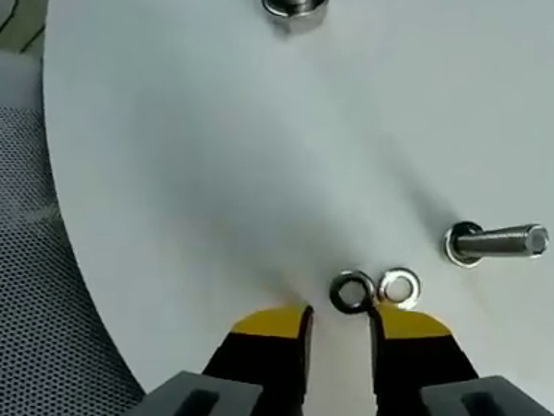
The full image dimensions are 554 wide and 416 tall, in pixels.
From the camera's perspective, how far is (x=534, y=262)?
0.111m

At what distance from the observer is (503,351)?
109mm

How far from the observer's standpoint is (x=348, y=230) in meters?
0.131

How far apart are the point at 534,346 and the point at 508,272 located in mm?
48

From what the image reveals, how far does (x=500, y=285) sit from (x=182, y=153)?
0.556 feet

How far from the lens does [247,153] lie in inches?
5.68

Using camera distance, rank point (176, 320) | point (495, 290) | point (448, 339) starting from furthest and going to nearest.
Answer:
point (176, 320), point (495, 290), point (448, 339)

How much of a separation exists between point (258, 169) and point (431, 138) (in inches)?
3.27

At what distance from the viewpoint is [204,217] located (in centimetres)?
14.4

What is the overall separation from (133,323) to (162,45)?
6.39 inches

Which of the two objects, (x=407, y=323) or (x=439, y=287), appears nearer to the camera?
(x=407, y=323)

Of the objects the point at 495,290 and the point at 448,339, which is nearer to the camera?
the point at 448,339

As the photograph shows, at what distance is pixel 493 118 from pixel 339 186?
8.9 centimetres

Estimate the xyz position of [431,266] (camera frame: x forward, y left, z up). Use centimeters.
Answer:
(12.2, -6.7, -2.8)

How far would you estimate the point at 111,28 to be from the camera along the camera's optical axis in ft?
0.592

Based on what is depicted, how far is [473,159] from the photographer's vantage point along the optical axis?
124 mm

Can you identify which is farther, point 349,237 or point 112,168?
point 112,168

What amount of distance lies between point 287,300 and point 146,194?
0.291 feet

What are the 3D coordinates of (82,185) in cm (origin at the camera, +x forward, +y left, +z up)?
(16.3, 12.1, 1.0)

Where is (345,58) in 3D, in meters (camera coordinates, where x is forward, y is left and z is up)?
(0.142, -0.034, 0.076)

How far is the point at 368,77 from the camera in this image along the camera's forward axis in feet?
0.454

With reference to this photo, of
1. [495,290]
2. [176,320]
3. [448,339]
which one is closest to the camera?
[448,339]

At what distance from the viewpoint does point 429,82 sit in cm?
13.2
